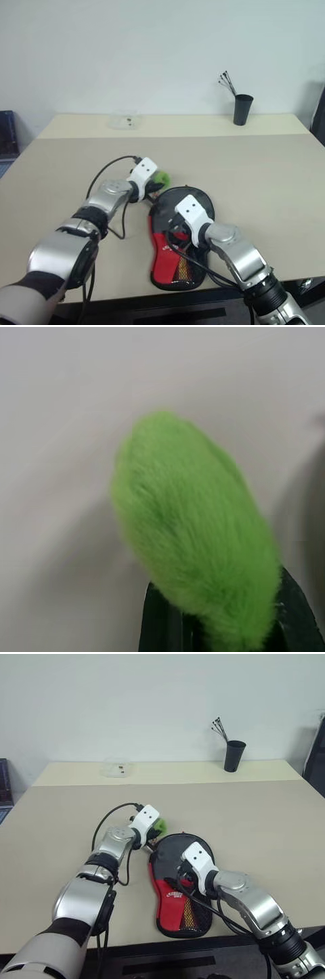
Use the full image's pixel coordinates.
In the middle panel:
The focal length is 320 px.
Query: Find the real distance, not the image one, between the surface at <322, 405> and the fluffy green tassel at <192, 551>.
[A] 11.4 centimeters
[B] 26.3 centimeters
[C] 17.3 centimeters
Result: [A] 11.4 centimeters
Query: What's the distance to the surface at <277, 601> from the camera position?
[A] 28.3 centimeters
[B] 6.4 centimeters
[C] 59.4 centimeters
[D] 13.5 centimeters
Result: [B] 6.4 centimeters
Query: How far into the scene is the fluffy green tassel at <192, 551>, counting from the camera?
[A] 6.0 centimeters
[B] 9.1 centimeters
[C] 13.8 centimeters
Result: [A] 6.0 centimeters
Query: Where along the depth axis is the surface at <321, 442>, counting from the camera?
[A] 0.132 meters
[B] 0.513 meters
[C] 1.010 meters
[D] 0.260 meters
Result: [A] 0.132 meters
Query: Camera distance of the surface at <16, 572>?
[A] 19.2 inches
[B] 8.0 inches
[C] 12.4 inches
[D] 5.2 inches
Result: [D] 5.2 inches
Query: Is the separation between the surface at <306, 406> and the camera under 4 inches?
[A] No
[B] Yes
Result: [A] No
